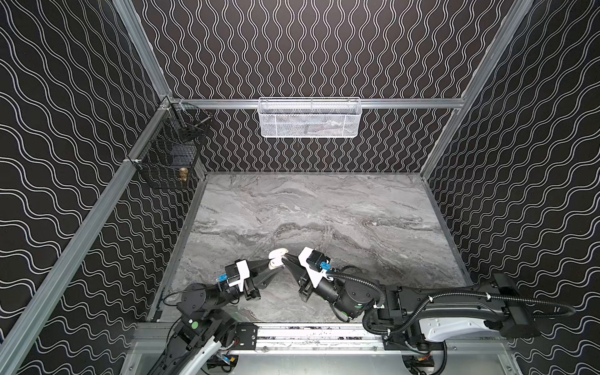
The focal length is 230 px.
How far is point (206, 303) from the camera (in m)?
0.50
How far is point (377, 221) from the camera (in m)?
1.05
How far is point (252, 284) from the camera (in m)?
0.55
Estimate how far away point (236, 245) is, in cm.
97.3
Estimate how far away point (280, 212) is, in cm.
107.8
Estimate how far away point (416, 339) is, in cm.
64.6
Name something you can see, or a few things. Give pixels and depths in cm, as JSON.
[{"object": "black wire basket", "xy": [174, 139], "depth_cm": 101.8}, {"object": "small brass object", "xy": [183, 171], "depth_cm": 83.4}]
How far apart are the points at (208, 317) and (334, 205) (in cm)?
71.0
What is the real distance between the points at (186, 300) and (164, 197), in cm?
57.9
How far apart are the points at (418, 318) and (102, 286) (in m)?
0.81
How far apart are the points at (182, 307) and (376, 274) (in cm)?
67.8
